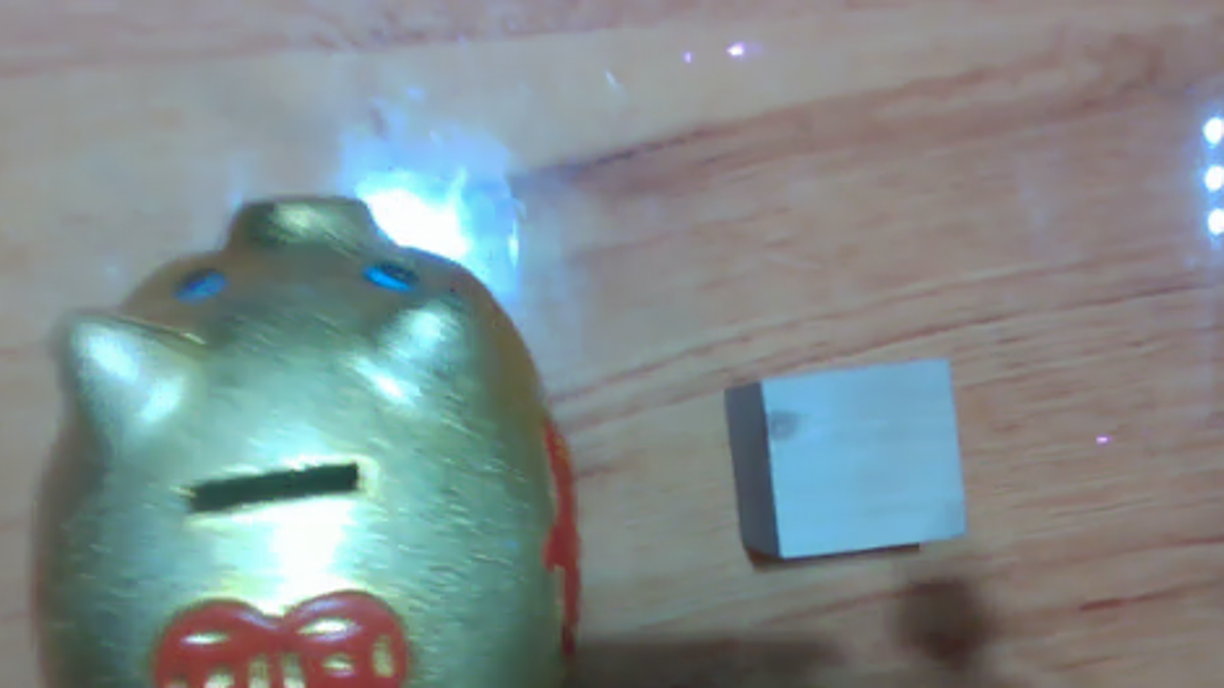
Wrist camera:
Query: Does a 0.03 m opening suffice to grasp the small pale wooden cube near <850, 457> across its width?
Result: no
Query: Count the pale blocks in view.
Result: One block
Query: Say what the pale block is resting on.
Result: The pale block is resting on a wood-grain surface.
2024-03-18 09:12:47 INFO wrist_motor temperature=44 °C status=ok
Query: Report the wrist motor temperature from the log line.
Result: 44 °C
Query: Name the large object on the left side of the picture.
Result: It is a shiny golden piggy bank with red decorations.
